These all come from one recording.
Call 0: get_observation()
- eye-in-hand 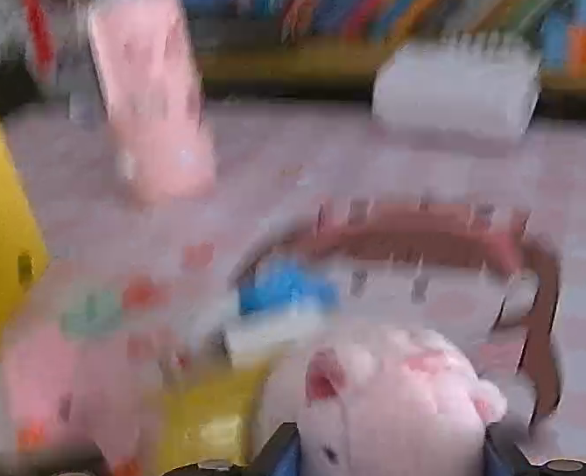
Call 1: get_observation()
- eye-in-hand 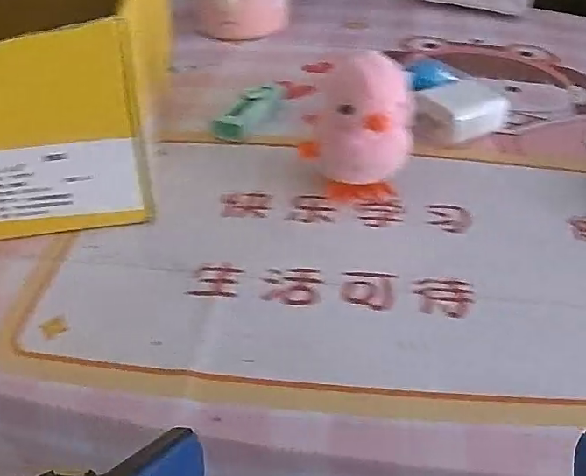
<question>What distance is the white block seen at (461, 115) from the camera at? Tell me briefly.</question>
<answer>Maybe 393 mm.</answer>
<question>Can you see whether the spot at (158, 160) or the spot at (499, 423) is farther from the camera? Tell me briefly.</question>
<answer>The spot at (158, 160), I'd say.</answer>
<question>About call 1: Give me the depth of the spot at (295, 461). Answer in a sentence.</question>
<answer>I'd estimate 241 mm.</answer>
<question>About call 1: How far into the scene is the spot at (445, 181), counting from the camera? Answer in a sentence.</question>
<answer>It's 378 mm away.</answer>
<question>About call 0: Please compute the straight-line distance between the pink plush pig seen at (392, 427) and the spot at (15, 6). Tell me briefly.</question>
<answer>1067 mm</answer>
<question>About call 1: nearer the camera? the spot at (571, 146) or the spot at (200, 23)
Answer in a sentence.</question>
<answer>The closer one is the spot at (571, 146).</answer>
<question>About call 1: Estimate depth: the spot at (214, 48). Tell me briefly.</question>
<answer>Roughly 548 mm.</answer>
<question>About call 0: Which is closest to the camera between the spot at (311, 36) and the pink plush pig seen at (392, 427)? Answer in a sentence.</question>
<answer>That's the pink plush pig seen at (392, 427).</answer>
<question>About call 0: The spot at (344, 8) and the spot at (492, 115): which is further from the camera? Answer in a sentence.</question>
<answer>The spot at (344, 8) sits farther back.</answer>
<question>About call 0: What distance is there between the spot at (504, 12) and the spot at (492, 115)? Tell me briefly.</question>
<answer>About 161 mm, straight-line.</answer>
